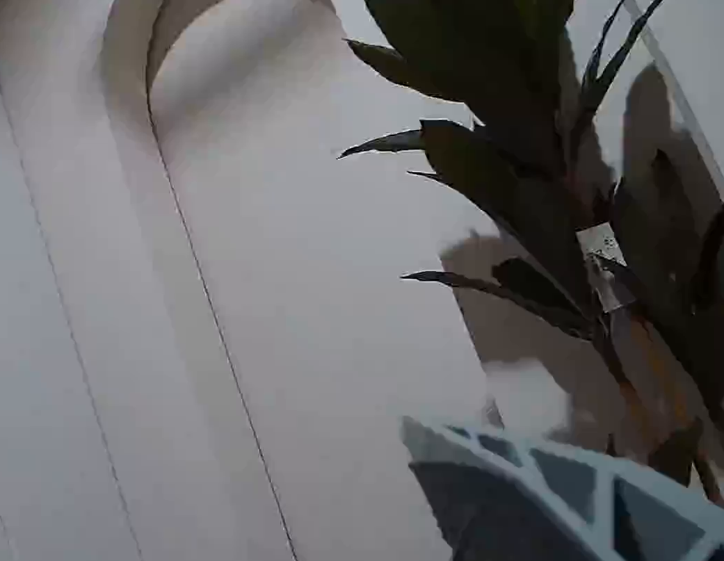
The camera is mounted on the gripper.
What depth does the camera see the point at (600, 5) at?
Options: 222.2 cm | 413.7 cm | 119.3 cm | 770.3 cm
119.3 cm
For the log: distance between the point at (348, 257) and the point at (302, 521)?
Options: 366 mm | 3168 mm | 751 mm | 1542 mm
751 mm
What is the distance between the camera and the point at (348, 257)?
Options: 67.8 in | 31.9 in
67.8 in
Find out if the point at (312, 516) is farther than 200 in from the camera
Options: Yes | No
No
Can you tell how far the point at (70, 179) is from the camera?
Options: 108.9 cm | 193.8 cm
193.8 cm
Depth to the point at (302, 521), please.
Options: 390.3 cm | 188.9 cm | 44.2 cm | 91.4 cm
188.9 cm
